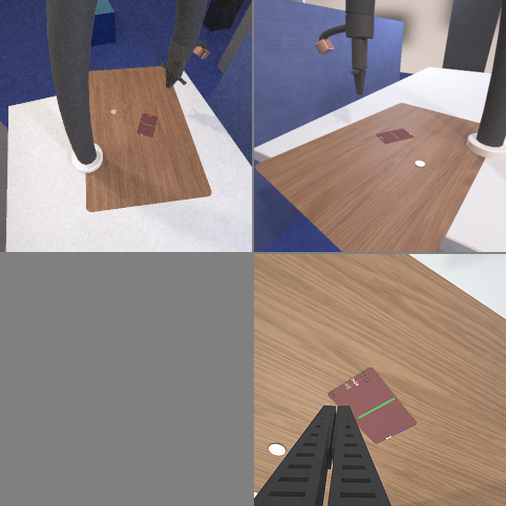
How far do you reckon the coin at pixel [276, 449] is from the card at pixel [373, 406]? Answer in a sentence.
distance from the coin at pixel [276, 449] to the card at pixel [373, 406] is roughly 12.7cm
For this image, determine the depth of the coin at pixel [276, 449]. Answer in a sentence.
The camera is separated from the coin at pixel [276, 449] by 27.3cm.
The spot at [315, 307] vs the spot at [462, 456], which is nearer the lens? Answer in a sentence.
Of the spot at [315, 307] and the spot at [462, 456], the lower depth value goes to the spot at [315, 307].
